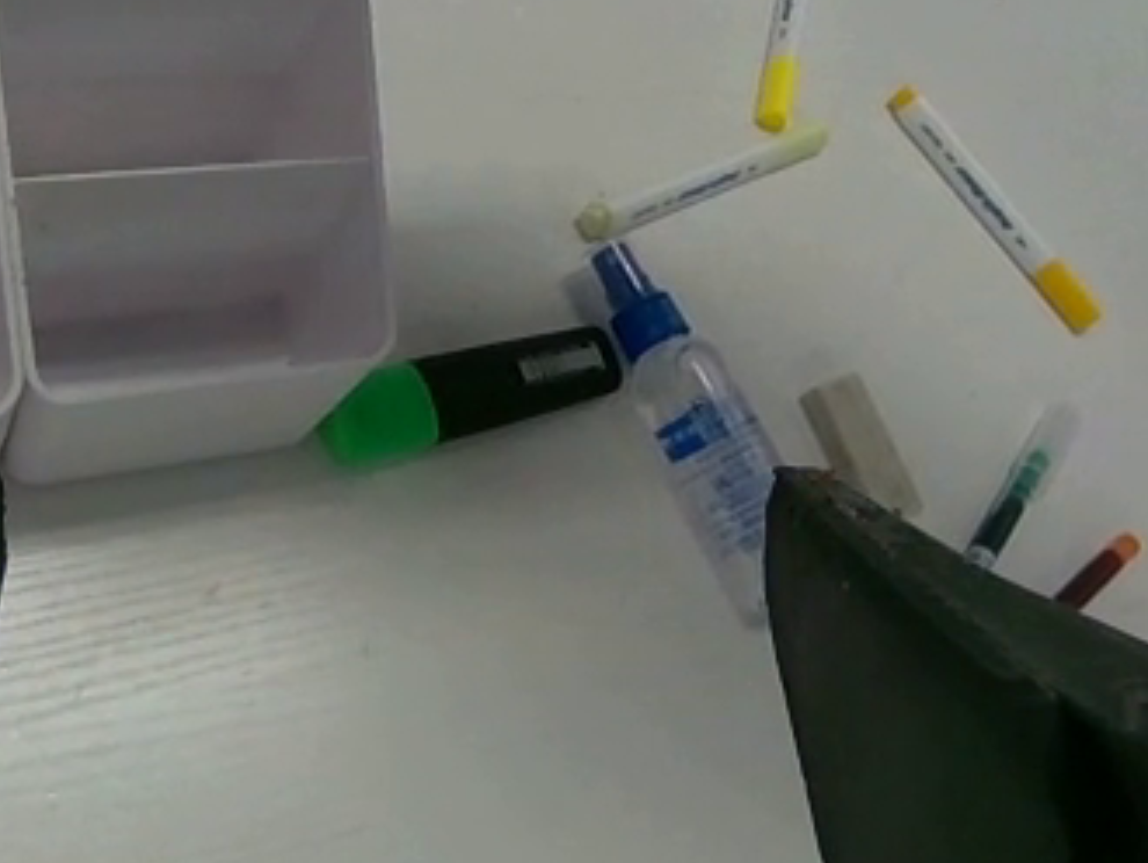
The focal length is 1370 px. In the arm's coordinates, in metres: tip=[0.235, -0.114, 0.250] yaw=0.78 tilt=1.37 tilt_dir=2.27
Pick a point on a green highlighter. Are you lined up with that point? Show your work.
Green highlighter: pixel (401, 412)
Where the gripper would land if it went straight down: (52, 799)
Offset right in the image ≈ 0.085 m
Offset up in the image ≈ 0.114 m
Image right, in the arm's axes = (cos(yaw), sin(yaw)) = (cos(0.78), sin(0.78)) = (0.711, 0.703)
Image up, in the arm's axes = (-sin(yaw), cos(yaw)) = (-0.703, 0.711)
Move = offset right · image right + offset up · image up = 0.085 · (0.711, 0.703) + 0.114 · (-0.703, 0.711) = (-0.020, 0.141) m
Target = tip + move = (0.235, -0.114) + (-0.020, 0.141) = (0.215, 0.027) m
Length of the move = √((-0.020)² + 0.141²) = 0.142 m
Lined up (within 0.02 m)? 0.142 ≥ 0.02, so no
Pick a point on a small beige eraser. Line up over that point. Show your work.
Small beige eraser: pixel (843, 415)
Where the gripper would land if it went straight down: (52, 799)
Offset right in the image ≈ 0.253 m
Offset up in the image ≈ 0.143 m
Image right, in the arm's axes = (cos(yaw), sin(yaw)) = (cos(0.78), sin(0.78)) = (0.711, 0.703)
Image up, in the arm's axes = (-sin(yaw), cos(yaw)) = (-0.703, 0.711)
Move = offset right · image right + offset up · image up = 0.253 · (0.711, 0.703) + 0.143 · (-0.703, 0.711) = (0.079, 0.280) m
Target = tip + move = (0.235, -0.114) + (0.079, 0.280) = (0.314, 0.166) m
Length of the move = √(0.079² + 0.280²) = 0.291 m
Lined up to begin with (within 0.02 m)? 0.291 ≥ 0.02, so no
